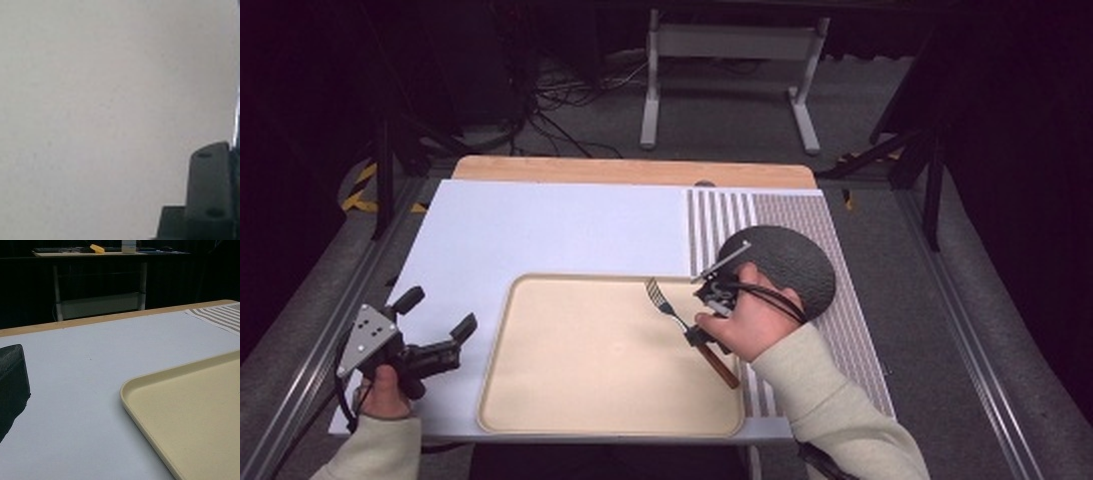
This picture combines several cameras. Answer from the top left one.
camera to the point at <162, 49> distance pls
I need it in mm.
Looks like 174 mm.
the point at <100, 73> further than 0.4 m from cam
nope
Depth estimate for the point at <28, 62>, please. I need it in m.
Roughly 0.200 m from the viewpoint.
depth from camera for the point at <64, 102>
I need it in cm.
Approximately 18.9 cm.
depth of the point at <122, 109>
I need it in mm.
Roughly 178 mm from the viewpoint.
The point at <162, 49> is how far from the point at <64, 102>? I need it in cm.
Around 4.4 cm.
